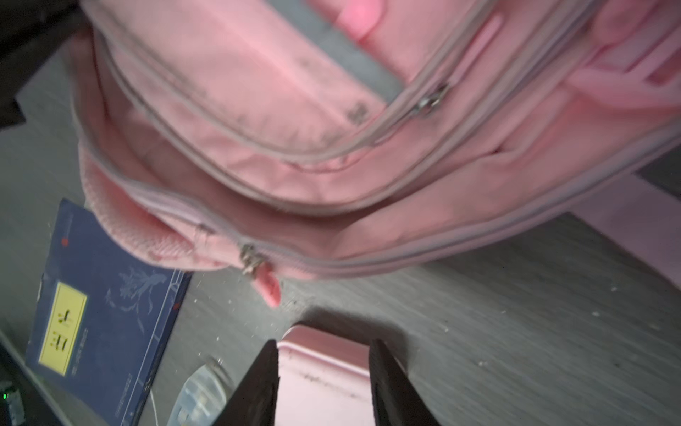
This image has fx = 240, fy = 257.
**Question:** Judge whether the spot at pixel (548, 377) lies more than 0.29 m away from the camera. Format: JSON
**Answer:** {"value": false}

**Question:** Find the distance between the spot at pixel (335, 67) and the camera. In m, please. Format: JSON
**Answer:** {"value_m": 0.100}

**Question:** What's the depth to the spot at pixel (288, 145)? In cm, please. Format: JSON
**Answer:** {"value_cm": 11.4}

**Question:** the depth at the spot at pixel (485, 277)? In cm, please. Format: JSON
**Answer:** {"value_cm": 13.6}

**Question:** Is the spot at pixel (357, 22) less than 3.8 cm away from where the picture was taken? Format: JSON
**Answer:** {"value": false}

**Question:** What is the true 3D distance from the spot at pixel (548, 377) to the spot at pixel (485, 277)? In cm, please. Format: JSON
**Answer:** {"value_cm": 5.7}

